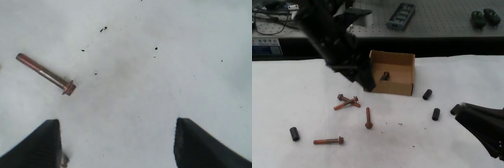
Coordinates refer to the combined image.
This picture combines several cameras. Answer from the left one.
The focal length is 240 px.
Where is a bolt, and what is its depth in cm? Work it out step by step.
Location: (46, 75)
Edge pixels: (17, 59), (73, 90)
Size in the image = √((73 − 17)² + (90 − 59)²) = 64 px
Real size ≈ 7.4 cm
Depth = focal length × real size ÷ size in the image = 240 × 7.4 ÷ 64 = 27.8 cm
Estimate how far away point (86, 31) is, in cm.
31.1
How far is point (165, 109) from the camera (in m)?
0.342
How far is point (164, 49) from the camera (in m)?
0.346
